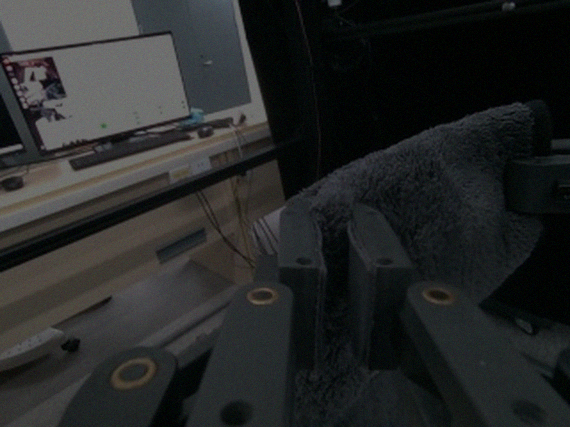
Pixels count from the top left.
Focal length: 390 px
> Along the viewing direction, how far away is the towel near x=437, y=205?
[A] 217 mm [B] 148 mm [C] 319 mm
B
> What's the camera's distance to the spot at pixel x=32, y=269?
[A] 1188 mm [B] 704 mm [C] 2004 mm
A
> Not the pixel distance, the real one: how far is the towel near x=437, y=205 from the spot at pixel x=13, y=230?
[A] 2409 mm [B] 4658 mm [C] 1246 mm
C
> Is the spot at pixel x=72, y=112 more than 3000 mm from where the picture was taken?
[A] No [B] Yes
A
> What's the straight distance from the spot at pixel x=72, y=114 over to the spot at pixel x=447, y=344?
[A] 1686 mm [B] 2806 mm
A
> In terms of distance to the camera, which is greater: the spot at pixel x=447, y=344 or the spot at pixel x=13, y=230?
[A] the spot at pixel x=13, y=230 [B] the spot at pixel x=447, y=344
A
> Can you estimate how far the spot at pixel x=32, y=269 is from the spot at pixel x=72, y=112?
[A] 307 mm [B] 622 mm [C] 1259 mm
B
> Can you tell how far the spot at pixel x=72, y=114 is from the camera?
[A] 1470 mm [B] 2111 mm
A
